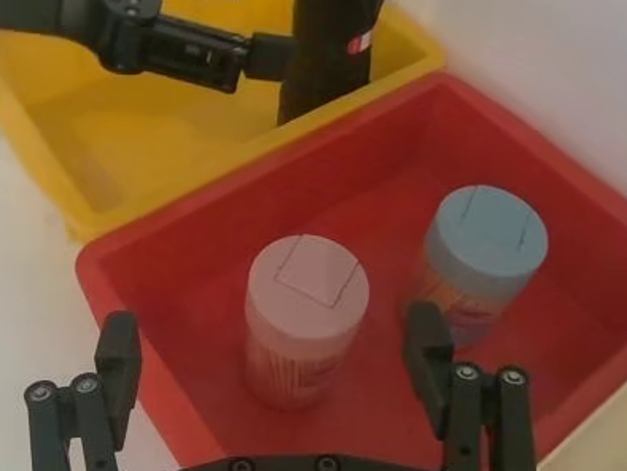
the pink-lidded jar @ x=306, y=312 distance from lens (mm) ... 249
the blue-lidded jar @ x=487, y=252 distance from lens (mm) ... 278
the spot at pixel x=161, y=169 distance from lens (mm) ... 382
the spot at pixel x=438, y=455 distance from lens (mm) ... 309
